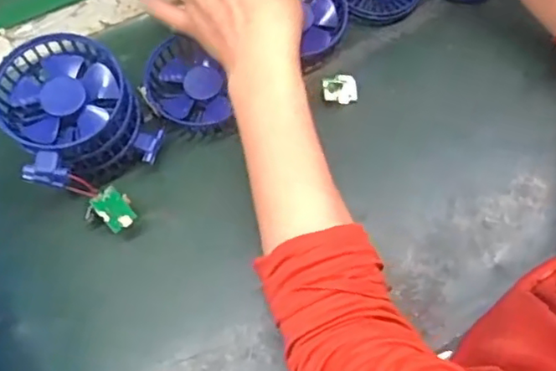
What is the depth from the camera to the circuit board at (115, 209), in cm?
44.5
